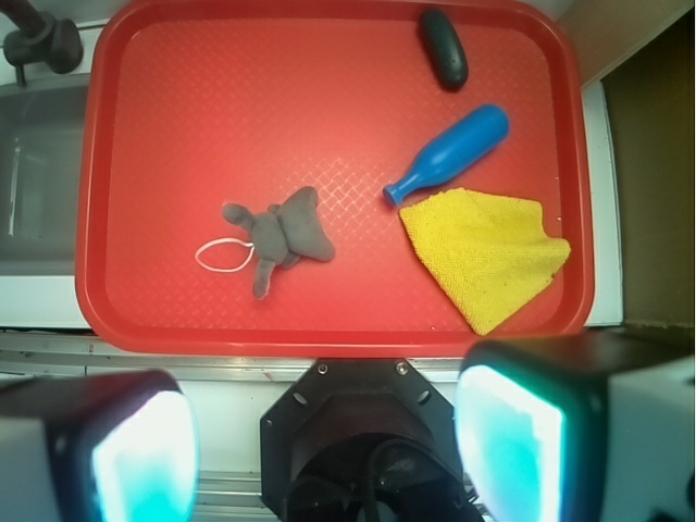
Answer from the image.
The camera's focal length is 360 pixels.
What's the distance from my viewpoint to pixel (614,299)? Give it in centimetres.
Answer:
29.6
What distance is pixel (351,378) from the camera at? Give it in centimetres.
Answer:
27.1
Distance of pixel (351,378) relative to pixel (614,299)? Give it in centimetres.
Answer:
24.0
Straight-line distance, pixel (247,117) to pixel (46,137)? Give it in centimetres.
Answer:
18.2
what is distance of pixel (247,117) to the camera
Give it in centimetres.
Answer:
29.6
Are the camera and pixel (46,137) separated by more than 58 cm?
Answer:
no
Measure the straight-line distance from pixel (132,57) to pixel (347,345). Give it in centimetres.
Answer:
30.9
